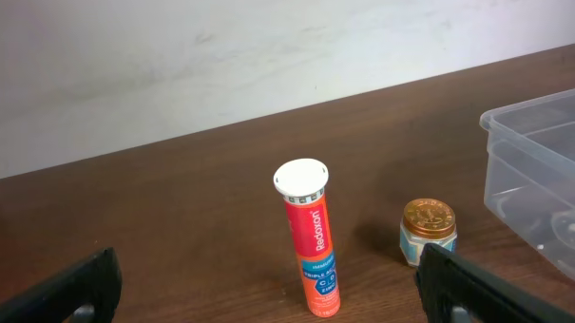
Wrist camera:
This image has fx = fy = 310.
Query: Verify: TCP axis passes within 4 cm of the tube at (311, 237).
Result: No.
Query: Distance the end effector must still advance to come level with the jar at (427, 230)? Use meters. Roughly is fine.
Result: Roughly 0.12 m.
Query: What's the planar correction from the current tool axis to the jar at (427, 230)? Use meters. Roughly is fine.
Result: The alignment correction needed for the jar at (427, 230) in the gripper's frame is 0.12 m to the right and 0.09 m down.
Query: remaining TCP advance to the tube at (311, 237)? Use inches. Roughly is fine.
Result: 3 in ahead.
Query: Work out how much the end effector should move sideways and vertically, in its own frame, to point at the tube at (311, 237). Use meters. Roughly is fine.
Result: Move the gripper 0.03 m to the right and 0.06 m down.
